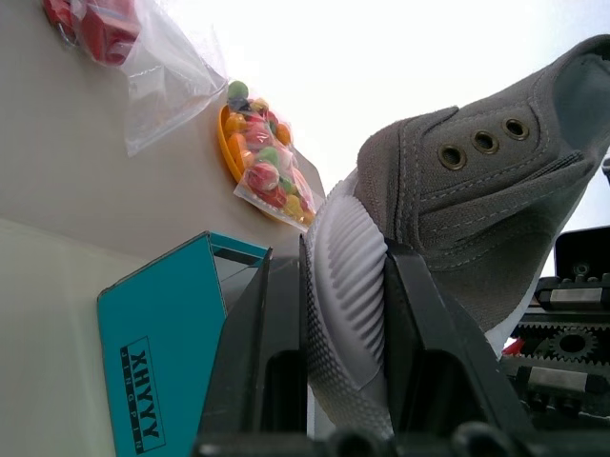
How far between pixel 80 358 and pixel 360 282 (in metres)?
0.203

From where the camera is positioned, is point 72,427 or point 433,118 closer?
point 433,118

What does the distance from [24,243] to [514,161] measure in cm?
24.1

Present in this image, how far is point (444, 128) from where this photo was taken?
0.104 meters

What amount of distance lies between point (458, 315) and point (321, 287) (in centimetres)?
2.6

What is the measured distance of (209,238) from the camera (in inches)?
8.06

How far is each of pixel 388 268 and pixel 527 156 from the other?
2.20 inches

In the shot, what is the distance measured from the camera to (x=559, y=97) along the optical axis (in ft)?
0.360

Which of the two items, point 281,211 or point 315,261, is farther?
point 281,211

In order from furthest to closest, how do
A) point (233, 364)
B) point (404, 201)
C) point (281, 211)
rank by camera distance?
point (281, 211) > point (404, 201) > point (233, 364)

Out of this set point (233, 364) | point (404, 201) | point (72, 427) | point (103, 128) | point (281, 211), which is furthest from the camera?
point (281, 211)

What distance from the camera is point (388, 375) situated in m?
0.072

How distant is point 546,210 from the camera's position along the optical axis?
0.107m

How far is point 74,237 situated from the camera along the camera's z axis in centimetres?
23.5

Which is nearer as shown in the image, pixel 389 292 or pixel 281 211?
pixel 389 292

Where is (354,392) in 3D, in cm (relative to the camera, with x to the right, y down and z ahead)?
(1.0, 3.2, 7.3)

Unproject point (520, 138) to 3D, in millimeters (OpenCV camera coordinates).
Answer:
(59, -25, 101)

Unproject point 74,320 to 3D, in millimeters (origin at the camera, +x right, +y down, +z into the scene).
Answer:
(-134, 53, 216)

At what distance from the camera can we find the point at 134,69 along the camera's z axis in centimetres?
31.0

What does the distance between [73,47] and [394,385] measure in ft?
1.200

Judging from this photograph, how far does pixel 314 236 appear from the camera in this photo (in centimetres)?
8.3

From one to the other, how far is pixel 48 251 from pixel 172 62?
0.212 metres

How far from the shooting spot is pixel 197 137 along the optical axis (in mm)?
434
